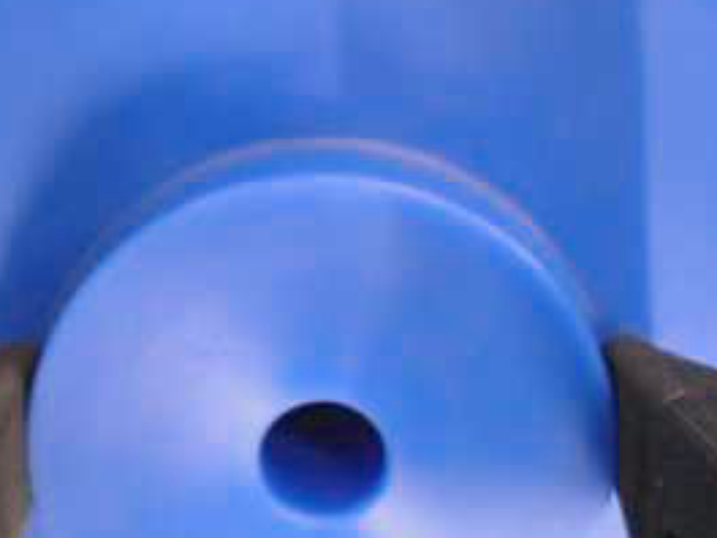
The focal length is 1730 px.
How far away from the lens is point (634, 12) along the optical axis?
16.2 cm

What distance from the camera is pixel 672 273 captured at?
0.171 m

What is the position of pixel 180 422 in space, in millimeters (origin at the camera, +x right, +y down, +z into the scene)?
(-17, 14, 163)

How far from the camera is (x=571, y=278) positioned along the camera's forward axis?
0.545ft

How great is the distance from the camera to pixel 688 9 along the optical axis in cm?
16.2

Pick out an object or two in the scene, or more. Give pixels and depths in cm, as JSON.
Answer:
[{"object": "large gear", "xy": [324, 205], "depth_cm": 15.7}]

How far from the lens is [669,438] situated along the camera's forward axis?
145mm

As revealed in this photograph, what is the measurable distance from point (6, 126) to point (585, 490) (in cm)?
6.5

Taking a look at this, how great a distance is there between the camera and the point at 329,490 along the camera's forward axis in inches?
6.66

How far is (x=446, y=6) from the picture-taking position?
162 millimetres

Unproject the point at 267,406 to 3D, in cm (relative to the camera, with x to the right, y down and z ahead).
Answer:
(-0.9, 1.3, 16.3)

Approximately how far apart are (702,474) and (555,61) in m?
0.046

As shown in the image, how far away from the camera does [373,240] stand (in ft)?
0.518
